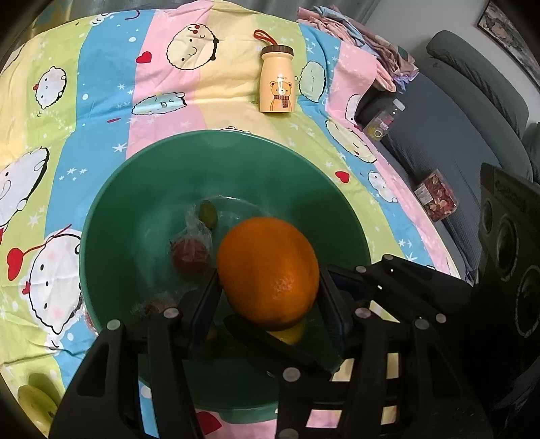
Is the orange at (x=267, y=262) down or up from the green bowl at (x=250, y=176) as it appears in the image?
down
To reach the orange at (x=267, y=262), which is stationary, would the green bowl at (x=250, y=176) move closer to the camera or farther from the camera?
closer
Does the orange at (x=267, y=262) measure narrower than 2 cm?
no
